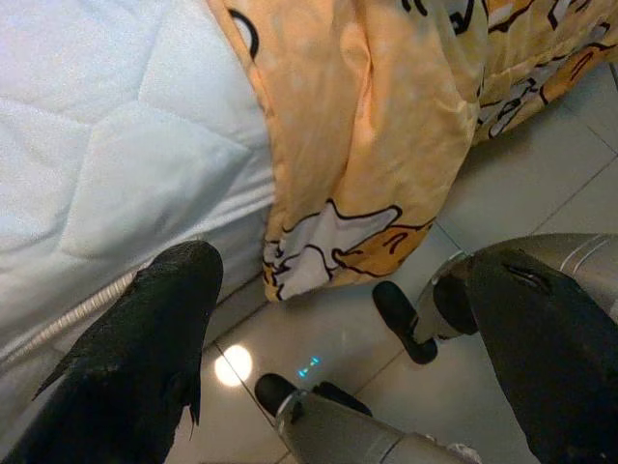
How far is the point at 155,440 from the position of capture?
6.9 centimetres

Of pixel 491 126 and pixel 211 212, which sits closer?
pixel 211 212

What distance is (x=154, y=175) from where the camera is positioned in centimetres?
25.8

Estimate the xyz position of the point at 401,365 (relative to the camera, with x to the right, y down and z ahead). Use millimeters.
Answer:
(179, 260, 809)

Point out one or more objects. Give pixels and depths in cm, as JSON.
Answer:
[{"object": "floor", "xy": [501, 184], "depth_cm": 93.2}]

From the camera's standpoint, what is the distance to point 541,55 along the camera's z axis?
0.459 metres

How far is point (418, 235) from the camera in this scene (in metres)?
0.472

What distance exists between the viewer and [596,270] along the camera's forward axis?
32.3 centimetres

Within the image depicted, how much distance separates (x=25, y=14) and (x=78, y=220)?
0.140 m

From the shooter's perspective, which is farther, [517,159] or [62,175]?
[517,159]

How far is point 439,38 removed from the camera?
12.54 inches

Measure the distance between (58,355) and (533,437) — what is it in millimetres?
340

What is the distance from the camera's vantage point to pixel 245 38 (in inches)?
10.30

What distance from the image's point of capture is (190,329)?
0.263 feet

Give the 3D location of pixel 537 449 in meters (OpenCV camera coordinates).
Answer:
(0.042, 0.039, 0.074)

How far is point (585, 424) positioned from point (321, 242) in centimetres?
36.5

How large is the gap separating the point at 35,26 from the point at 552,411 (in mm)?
332
